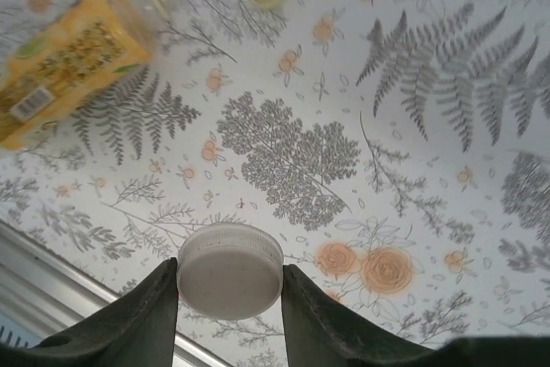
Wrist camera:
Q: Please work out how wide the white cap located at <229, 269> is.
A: It measures about 36 millimetres.
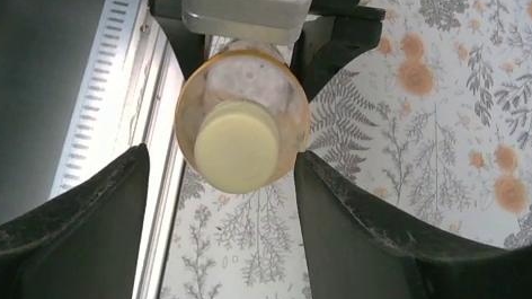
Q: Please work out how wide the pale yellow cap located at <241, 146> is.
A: It measures about 29 millimetres.
